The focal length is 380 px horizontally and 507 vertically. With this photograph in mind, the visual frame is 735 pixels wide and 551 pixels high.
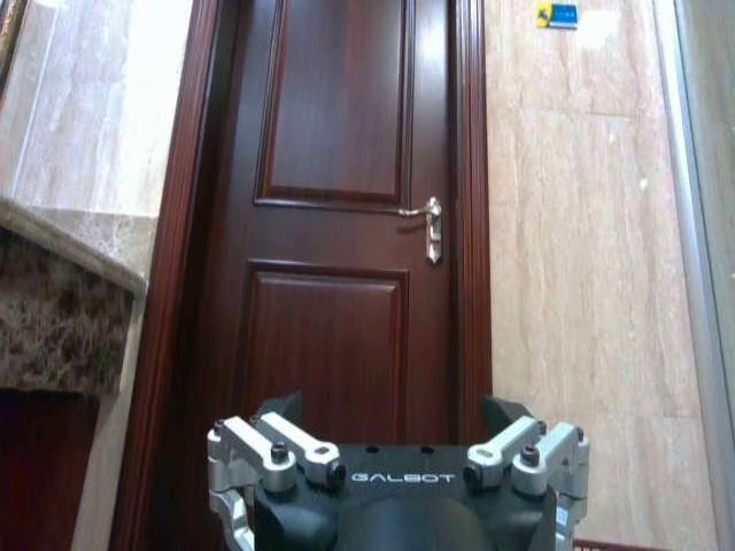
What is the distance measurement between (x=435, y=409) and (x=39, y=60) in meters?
1.299

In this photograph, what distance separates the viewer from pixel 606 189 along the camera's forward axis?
3.239 ft

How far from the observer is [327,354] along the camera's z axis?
994mm

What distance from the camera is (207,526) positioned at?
905 millimetres

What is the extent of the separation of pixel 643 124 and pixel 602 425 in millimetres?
639

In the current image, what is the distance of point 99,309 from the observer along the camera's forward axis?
77.4 cm

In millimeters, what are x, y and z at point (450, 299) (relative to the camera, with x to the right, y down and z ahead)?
(208, 39, 1004)

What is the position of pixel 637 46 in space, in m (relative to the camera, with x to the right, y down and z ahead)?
(0.770, -0.510, 1.081)

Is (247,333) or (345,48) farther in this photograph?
(345,48)

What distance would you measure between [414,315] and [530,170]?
425 millimetres

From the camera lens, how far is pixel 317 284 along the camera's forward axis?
1.030 meters

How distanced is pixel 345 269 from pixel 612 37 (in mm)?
932

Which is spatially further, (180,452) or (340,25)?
(340,25)

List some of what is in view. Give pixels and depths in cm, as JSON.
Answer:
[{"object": "dark door", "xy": [345, 254], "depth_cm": 104.7}]

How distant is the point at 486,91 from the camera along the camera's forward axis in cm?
104.5

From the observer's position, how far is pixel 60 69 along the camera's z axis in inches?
41.08

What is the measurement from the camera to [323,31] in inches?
47.21
